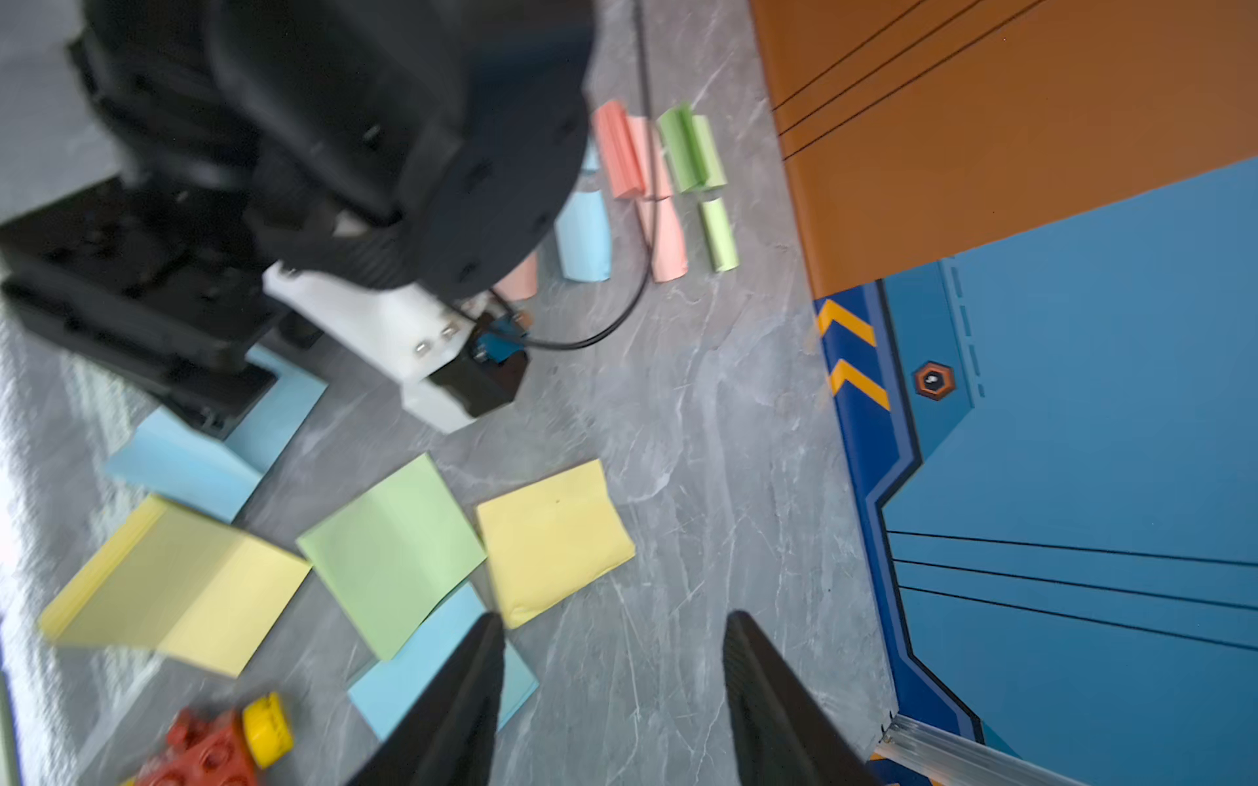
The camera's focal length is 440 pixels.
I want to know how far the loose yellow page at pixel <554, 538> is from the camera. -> approx. 32.1 cm
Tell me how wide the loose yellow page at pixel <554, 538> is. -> approx. 10.5 cm
